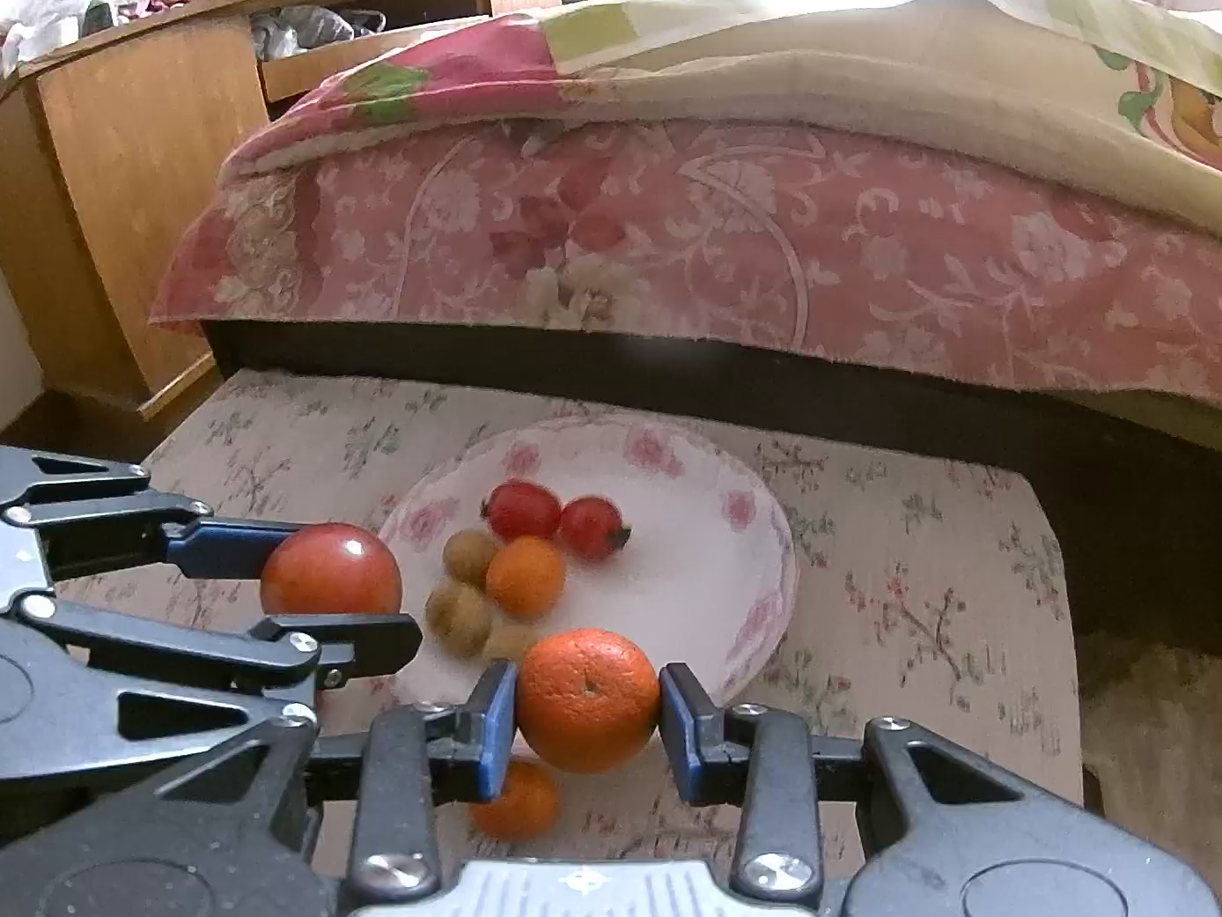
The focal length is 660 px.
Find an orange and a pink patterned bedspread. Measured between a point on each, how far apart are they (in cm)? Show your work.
Orange: pixel (589, 690), depth ≈ 13.1 cm
Pink patterned bedspread: pixel (785, 236), depth ≈ 29.3 cm
Offset in the image plane ≈ 20.2 cm
Depth offset = 29.3 - 13.1 = 16.2 cm
Straight-line distance = sqrt(offset in the image plane^2 + depth offset^2) = sqrt(20.2^2 + 16.2^2) = 25.9 cm
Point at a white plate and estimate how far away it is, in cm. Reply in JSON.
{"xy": [702, 587], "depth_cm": 28.2}
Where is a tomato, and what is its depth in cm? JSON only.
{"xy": [340, 566], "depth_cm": 17.6}
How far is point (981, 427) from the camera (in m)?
0.299
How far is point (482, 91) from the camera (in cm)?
28.4
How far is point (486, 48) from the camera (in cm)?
30.4
